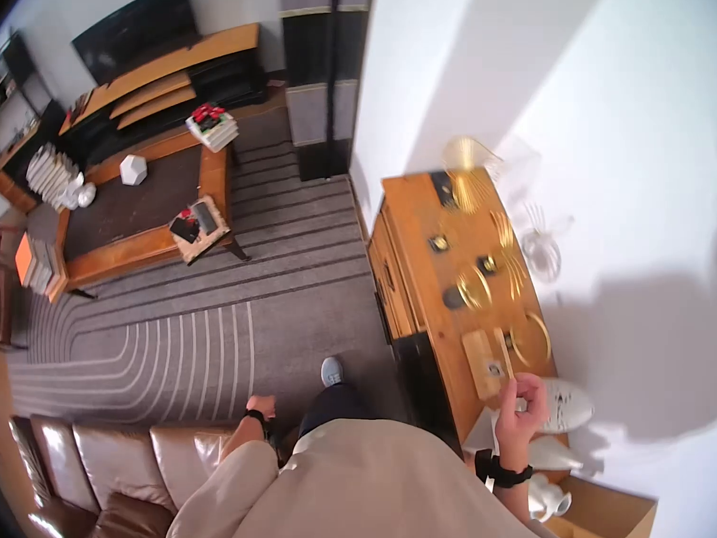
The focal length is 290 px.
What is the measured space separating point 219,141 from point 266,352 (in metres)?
1.138

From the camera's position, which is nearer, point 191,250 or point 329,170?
point 191,250

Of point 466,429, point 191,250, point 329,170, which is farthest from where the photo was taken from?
point 329,170

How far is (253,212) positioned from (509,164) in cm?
141.0

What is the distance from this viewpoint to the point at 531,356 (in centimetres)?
72.7

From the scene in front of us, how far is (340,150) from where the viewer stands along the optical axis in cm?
159.9

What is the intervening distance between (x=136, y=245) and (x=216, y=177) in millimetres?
527

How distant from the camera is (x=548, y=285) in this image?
0.786m

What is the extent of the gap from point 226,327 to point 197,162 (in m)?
0.916

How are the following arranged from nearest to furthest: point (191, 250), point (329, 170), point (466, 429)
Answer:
point (466, 429) < point (191, 250) < point (329, 170)

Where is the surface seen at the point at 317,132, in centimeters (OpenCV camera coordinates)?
(-21.4, -67.9, 134.1)

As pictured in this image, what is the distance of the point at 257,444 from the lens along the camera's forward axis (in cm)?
31.1

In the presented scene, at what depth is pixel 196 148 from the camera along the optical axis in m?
1.326

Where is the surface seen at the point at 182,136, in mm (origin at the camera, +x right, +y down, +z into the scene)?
(-1017, -741, 1315)

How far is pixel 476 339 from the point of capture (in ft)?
2.559

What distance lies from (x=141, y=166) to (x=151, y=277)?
62.8 cm

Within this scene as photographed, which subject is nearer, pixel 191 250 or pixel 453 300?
pixel 453 300

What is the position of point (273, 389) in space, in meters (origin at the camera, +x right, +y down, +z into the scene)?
(-0.477, 0.661, 1.467)

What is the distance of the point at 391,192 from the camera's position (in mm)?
928

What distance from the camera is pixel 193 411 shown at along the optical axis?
1351 millimetres

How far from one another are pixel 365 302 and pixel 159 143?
5.096 feet

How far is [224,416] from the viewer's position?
4.531 ft
